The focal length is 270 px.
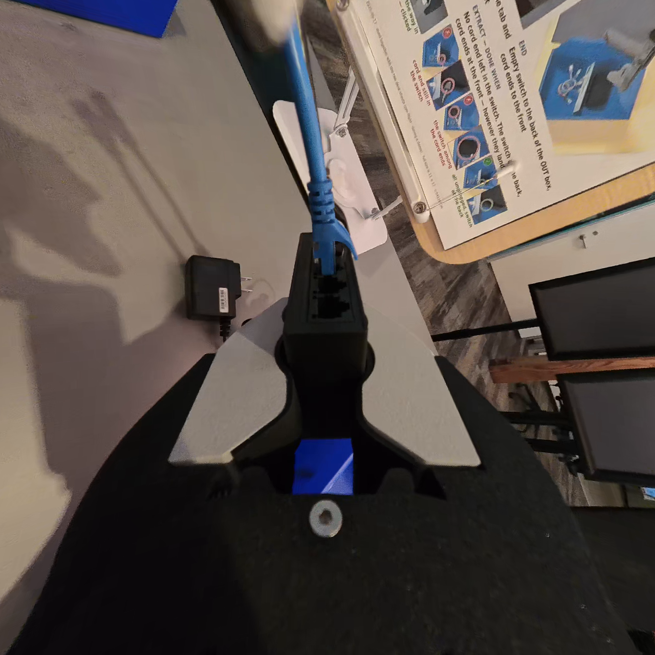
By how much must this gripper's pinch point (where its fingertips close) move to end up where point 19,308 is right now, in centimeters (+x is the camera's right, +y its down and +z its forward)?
(-19.6, -0.2, 3.2)

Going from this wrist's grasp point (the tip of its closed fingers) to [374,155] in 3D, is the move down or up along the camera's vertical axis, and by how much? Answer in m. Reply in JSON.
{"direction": "up", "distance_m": 1.237}

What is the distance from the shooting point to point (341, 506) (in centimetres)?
5.0

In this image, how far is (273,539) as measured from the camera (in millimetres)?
46

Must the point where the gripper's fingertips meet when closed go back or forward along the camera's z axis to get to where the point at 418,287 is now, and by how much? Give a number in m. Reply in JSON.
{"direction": "forward", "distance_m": 1.949}

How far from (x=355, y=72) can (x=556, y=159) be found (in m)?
0.21

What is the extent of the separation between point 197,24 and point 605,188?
1.476ft

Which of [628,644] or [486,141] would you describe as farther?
[486,141]

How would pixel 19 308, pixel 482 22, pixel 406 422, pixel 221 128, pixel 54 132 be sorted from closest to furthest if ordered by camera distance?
pixel 406 422
pixel 19 308
pixel 54 132
pixel 482 22
pixel 221 128

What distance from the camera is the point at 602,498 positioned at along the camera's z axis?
4928 millimetres

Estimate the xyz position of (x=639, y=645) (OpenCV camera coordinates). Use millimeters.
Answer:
(2796, 2855, 2466)

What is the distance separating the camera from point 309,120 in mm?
81

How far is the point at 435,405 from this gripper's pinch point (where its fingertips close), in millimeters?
80

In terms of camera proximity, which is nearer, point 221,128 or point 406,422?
point 406,422

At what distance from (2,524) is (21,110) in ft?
0.88

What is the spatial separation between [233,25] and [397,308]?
43.9 centimetres

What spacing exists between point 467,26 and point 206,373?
1.158 feet

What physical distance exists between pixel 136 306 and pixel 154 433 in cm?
19.3

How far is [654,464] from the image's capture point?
562 mm

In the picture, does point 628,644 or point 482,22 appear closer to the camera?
point 628,644

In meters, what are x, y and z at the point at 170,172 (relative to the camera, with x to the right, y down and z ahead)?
(-0.146, -0.144, 0.255)

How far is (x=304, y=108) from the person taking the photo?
0.08 m

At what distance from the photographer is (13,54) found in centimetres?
19.4

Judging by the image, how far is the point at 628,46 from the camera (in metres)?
0.21

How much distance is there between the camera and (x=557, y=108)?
239 mm

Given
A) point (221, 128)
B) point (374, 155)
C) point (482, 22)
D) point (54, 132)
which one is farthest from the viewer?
point (374, 155)

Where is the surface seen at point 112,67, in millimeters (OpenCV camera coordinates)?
(-185, -224, 236)
